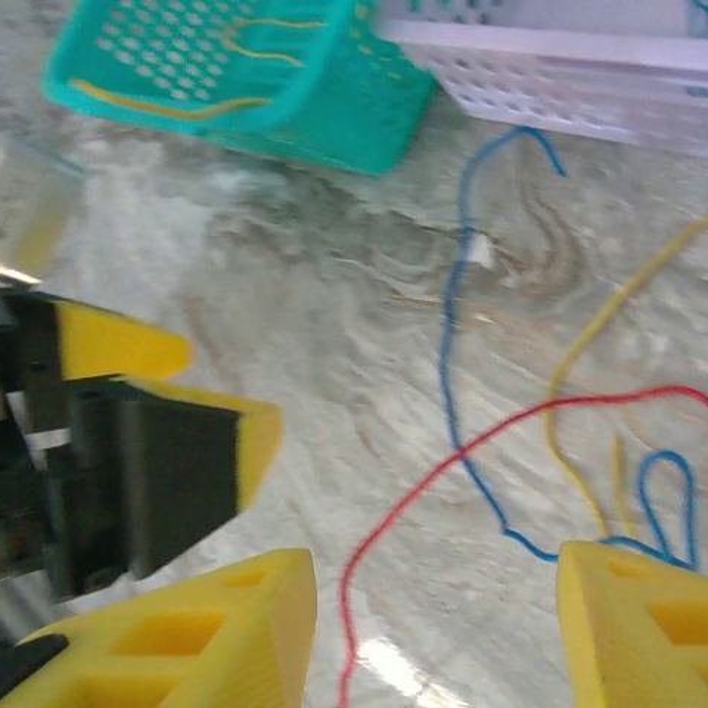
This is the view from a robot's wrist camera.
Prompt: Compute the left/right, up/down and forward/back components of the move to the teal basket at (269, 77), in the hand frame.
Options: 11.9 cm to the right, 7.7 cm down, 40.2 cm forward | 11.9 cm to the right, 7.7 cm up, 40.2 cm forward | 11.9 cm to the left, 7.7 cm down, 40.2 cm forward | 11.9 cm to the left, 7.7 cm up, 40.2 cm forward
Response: 11.9 cm to the left, 7.7 cm up, 40.2 cm forward

